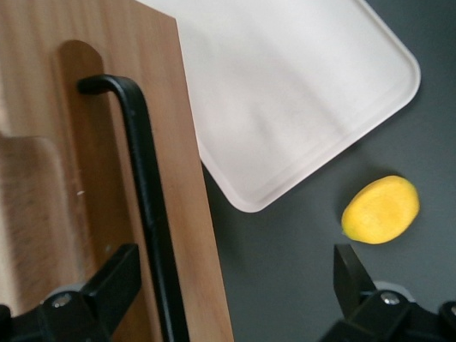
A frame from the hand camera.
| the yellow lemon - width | 6 centimetres |
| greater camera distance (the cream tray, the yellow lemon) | the cream tray |
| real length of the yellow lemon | 8 centimetres |
